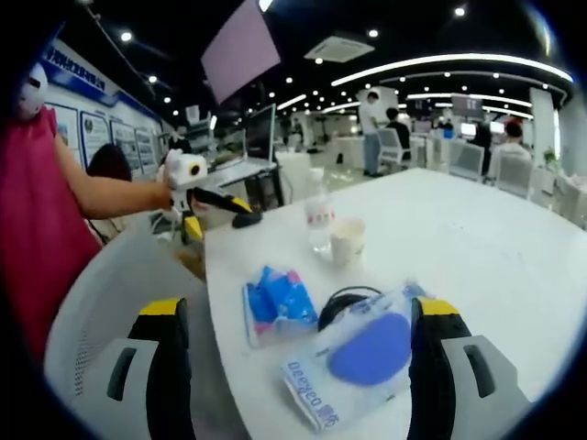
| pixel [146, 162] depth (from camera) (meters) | 2.789 |
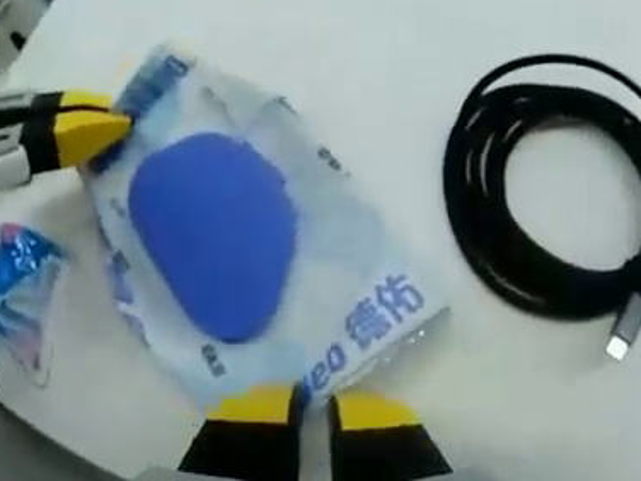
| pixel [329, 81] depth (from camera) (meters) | 0.176 |
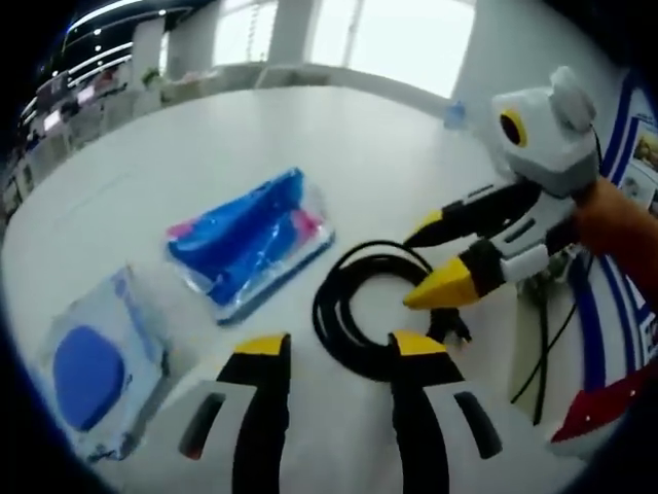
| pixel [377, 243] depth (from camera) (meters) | 0.180 |
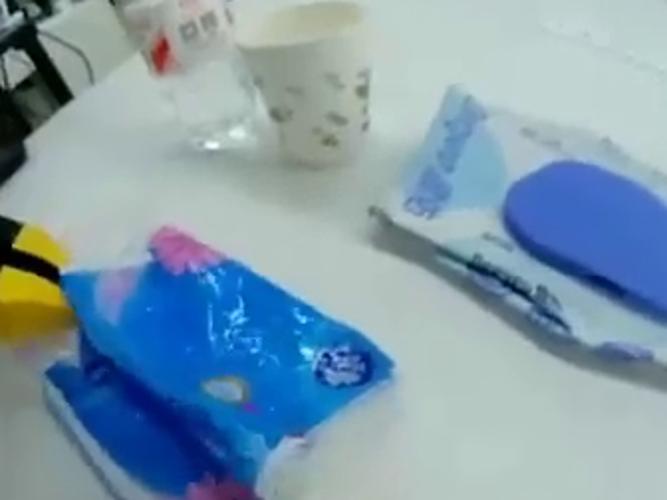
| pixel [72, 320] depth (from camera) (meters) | 0.149 |
